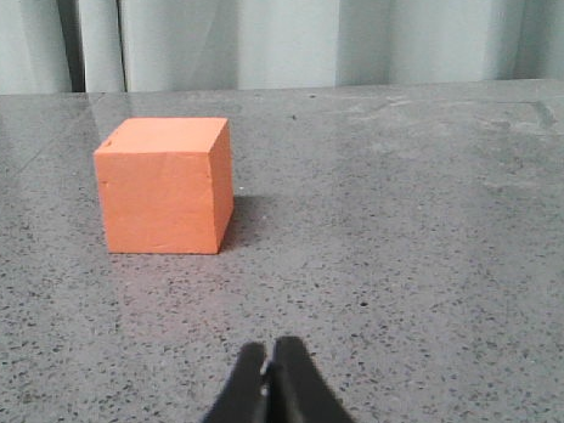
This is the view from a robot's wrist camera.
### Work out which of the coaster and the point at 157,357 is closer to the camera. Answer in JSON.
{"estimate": null}

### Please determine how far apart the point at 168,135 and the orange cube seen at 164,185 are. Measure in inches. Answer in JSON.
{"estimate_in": 1.3}

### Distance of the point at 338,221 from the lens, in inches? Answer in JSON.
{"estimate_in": 14.2}

